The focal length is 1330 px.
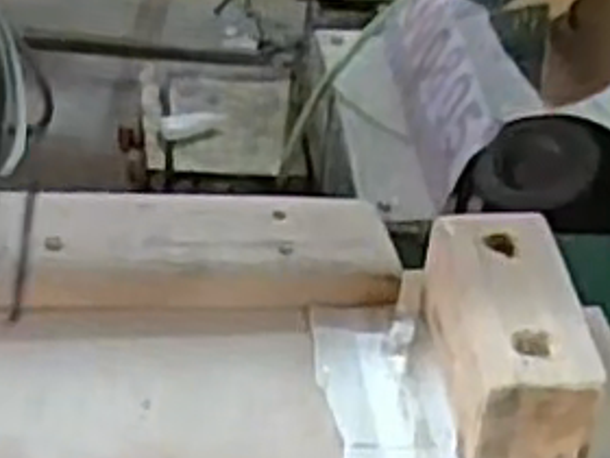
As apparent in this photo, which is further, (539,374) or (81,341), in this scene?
(81,341)

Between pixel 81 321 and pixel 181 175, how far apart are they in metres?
0.583

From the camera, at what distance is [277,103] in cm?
143.5

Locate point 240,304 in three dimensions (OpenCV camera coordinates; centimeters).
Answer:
(-3.9, 4.6, 81.8)

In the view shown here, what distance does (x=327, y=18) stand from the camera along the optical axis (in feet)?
5.119

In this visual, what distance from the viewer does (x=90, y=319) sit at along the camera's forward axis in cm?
79.4

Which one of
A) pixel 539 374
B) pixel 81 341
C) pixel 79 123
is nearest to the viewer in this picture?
pixel 539 374

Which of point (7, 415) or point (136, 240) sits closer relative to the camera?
point (7, 415)

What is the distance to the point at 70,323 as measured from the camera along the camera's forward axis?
2.591ft

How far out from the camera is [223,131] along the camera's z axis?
1.401 meters

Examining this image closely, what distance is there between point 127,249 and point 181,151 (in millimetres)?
567

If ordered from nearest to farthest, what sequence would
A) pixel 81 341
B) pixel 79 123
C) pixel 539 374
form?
pixel 539 374
pixel 81 341
pixel 79 123

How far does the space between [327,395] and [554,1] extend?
0.953ft

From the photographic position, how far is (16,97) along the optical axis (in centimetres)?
137.6

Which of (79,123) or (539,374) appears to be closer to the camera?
(539,374)

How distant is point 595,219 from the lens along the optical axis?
126.0 cm

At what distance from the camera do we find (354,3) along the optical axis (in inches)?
60.95

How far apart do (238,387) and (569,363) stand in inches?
7.30

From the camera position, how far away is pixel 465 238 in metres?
0.782

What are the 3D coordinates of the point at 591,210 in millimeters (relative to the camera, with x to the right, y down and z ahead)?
(263, -17, 1261)

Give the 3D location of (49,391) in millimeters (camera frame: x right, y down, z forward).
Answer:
(-145, 92, 750)

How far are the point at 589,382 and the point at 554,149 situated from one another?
20.09 inches

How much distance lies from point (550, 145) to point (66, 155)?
1.433 m
